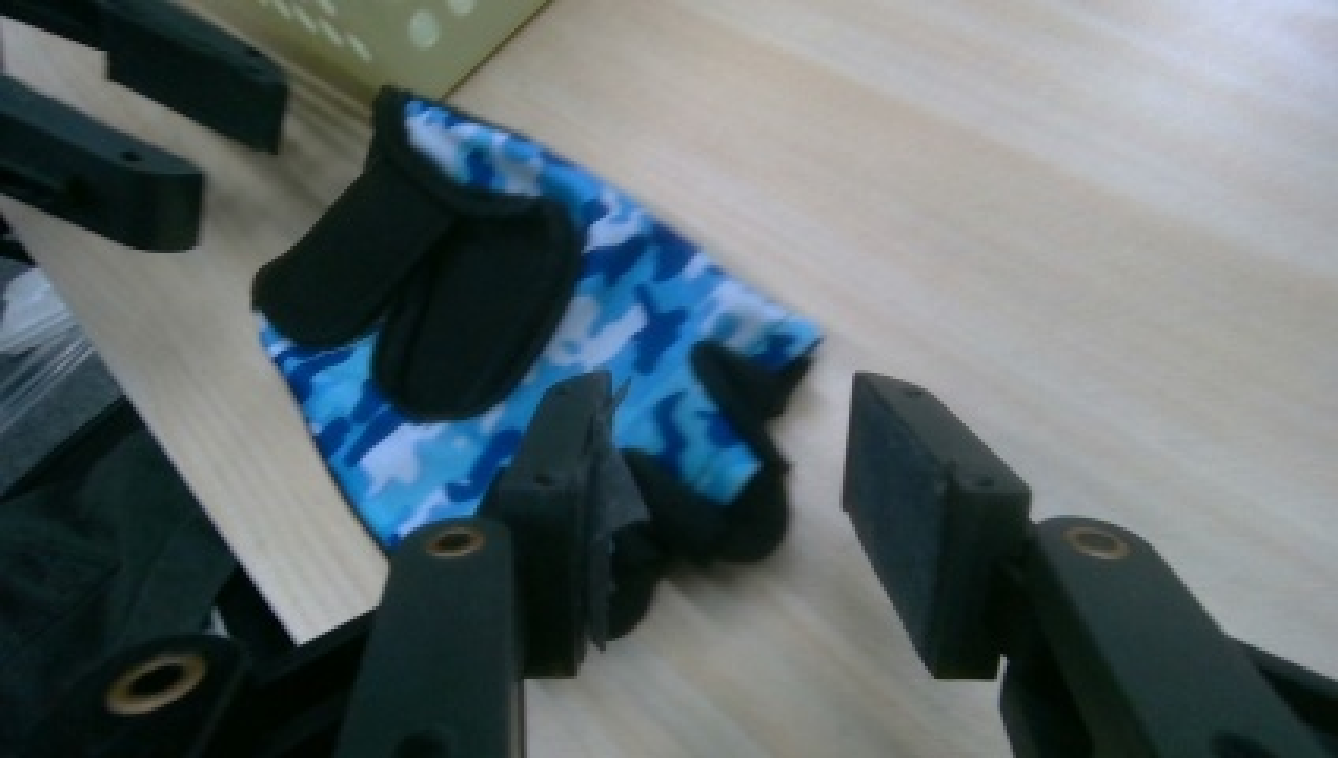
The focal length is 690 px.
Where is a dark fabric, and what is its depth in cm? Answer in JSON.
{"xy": [115, 554], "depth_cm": 27.2}
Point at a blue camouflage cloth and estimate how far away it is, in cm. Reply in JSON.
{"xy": [657, 301], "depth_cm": 14.0}
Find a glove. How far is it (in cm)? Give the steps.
Location: (484, 279)
Endpoints: (307, 235), (768, 551)
Apparent size = sqrt((768 - 307)**2 + (551 - 235)**2) = 559 px
Real size ~ 11.7 cm
Depth = focal length * real size / apparent size = 690 * 11.7 / 559 = 14.4 cm
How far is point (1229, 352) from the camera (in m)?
0.13
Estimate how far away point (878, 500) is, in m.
0.09
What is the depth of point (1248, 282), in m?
0.14
